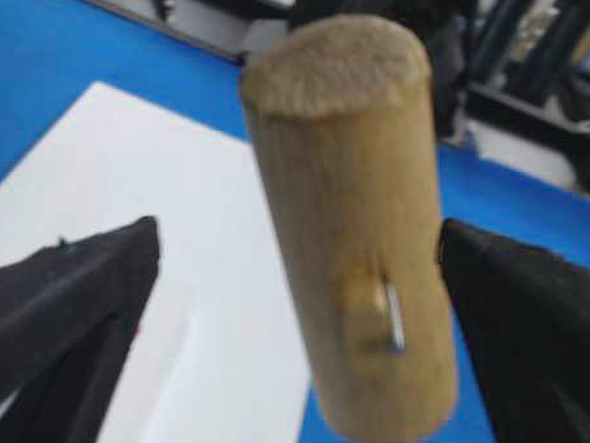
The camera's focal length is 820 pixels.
farthest of the spot at pixel (444,47) and the spot at pixel (16,21): the spot at pixel (16,21)
the spot at pixel (167,25) depth (from camera): 78.7 centimetres
the spot at pixel (115,337) depth (from camera): 14.6 centimetres
distance camera to the spot at pixel (540,51): 185.1 centimetres
foreground pick, the spot at pixel (496,297) vs the spot at pixel (74,122): the spot at pixel (496,297)
